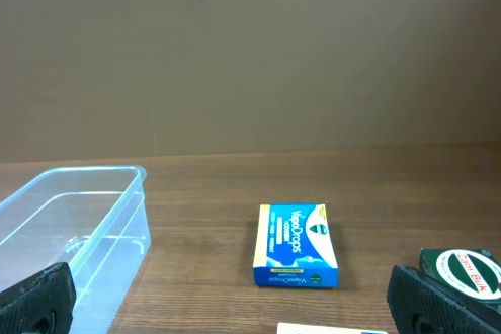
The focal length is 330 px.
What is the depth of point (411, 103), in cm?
56.7
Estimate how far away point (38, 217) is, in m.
0.366
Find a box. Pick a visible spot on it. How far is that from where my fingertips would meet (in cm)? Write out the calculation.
Where the fingertips would meet: at (239, 280), depth: about 9.5 cm
Box: at (296, 263), depth: about 31.8 cm
Ahead = object depth - fingertip depth = 31.8 - 9.5 = 22.3 cm
Right of the fingertips: about 5.5 cm
Down from the fingertips: about 6.6 cm
Total distance = sqrt(ahead^2 + right^2 + down^2) = sqrt(22.3^2 + 5.5^2 + 6.6^2) = 23.9 cm
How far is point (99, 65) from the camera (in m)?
0.575
